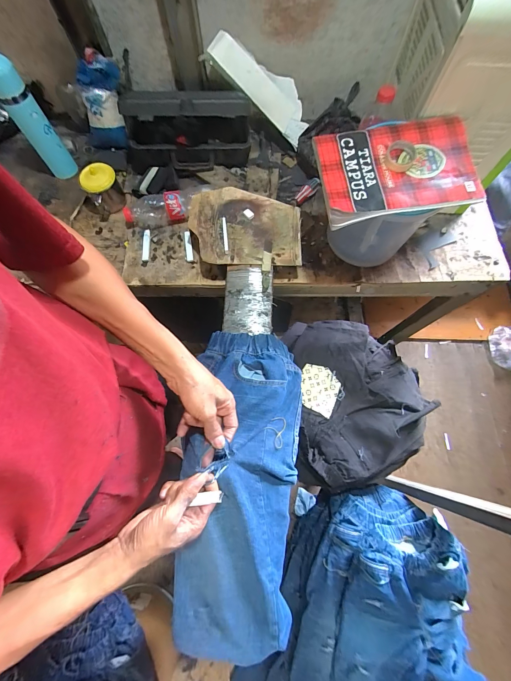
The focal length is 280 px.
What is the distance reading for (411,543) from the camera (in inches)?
29.53

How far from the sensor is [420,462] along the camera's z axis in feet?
4.401

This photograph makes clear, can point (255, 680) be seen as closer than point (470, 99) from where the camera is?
No

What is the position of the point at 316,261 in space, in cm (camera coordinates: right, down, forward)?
(14.4, -18.6, 65.7)

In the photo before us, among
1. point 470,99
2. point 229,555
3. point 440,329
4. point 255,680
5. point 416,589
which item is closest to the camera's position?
point 229,555

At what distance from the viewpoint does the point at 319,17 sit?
67.2 centimetres

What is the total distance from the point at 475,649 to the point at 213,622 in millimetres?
1444

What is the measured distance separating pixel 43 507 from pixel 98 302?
0.221m

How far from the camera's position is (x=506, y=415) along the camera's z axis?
1.443m

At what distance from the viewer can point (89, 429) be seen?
27.9 centimetres

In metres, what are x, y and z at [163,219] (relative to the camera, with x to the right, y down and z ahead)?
(-0.221, -0.292, 0.675)

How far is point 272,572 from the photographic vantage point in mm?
411

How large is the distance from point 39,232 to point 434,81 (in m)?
0.641

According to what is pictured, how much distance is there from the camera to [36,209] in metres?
0.256

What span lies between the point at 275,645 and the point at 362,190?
70.2 cm

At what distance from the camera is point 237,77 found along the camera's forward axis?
68.7 centimetres

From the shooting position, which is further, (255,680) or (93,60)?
(255,680)

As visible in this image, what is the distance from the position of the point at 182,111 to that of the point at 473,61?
0.522 meters

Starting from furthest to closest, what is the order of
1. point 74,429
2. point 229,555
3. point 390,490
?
point 390,490 > point 229,555 > point 74,429

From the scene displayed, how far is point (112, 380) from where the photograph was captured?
1.126 ft

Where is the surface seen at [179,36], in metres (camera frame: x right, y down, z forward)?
(-0.180, -0.724, 0.666)

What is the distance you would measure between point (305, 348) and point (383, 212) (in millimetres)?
455

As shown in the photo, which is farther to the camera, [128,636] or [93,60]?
[128,636]
